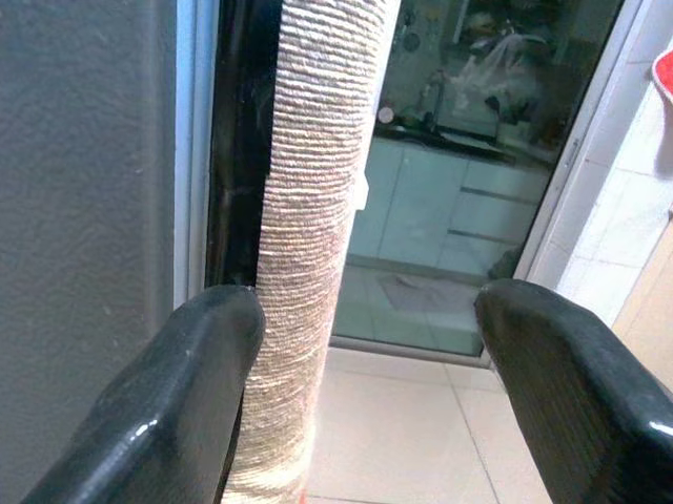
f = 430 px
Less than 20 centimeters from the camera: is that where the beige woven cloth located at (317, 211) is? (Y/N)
Y

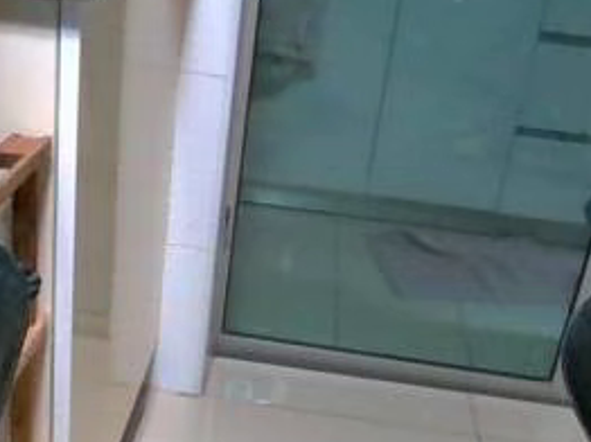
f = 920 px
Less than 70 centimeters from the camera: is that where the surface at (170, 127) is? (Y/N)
N

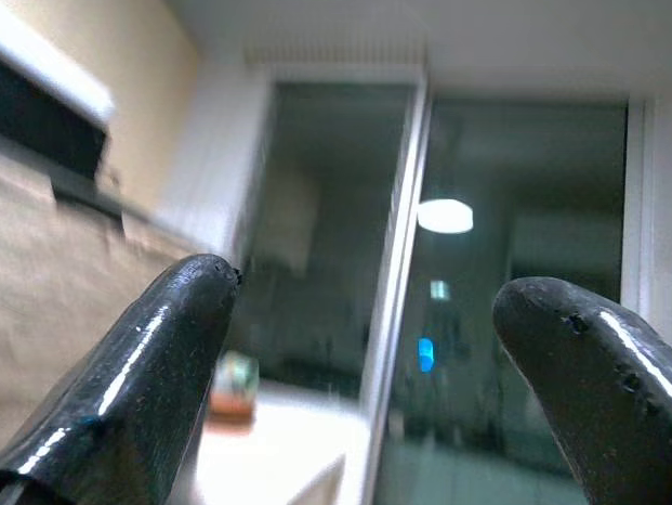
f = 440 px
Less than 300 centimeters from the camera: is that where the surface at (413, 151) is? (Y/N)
Y

